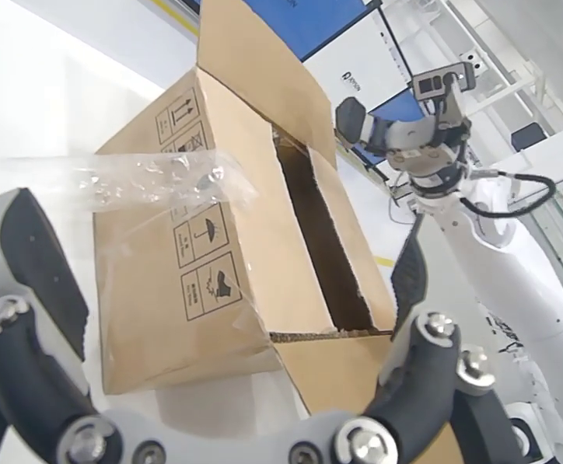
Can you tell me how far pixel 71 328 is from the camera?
89 millimetres

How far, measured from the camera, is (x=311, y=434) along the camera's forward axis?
6.6 cm

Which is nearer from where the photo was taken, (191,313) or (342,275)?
(191,313)

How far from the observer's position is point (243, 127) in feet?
1.06

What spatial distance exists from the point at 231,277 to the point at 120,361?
12.0 cm

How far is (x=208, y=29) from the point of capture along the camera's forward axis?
319 millimetres

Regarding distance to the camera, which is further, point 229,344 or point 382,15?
point 382,15

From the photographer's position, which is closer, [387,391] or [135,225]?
[387,391]

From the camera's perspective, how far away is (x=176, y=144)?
28.7 cm

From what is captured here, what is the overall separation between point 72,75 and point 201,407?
0.40 meters

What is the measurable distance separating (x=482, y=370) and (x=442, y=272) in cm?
2.7

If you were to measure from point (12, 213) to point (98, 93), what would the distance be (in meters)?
0.41

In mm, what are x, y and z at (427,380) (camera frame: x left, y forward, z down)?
(-28, 78, 29)

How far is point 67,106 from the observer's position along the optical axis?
0.37 meters

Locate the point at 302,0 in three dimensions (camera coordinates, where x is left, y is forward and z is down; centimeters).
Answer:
(-17.1, 265.5, -172.3)

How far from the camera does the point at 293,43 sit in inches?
117.89

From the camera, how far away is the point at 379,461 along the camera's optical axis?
0.202ft

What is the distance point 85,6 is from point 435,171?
1830 mm

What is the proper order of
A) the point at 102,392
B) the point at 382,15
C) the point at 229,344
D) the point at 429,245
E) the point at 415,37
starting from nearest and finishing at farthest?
the point at 429,245, the point at 229,344, the point at 102,392, the point at 382,15, the point at 415,37

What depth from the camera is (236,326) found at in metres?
0.23

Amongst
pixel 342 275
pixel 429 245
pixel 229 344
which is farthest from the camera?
pixel 342 275

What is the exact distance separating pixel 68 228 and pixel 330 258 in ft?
0.86

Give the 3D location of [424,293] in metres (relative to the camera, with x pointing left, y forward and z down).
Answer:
(-0.035, 0.100, 0.015)
